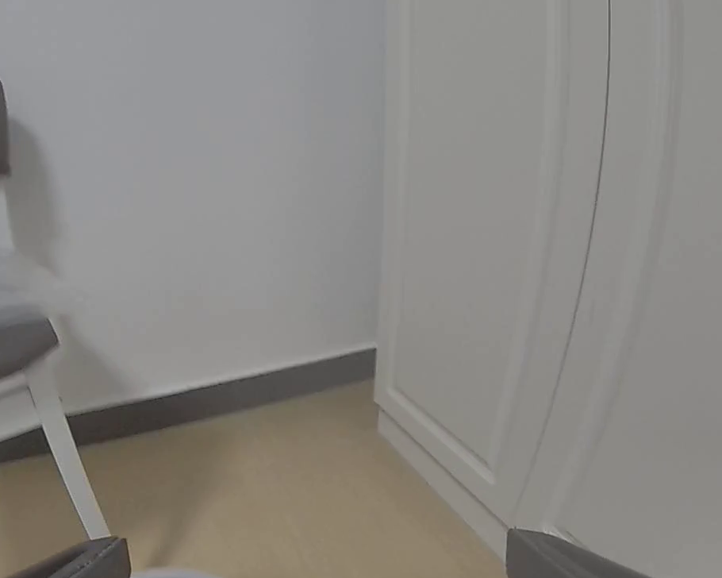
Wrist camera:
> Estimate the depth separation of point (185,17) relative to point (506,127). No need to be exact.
The extra depth of point (185,17) over point (506,127) is 171 mm.
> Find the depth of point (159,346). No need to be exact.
The distance between the lens and point (159,346) is 805 mm.
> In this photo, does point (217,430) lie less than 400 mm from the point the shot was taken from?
No.
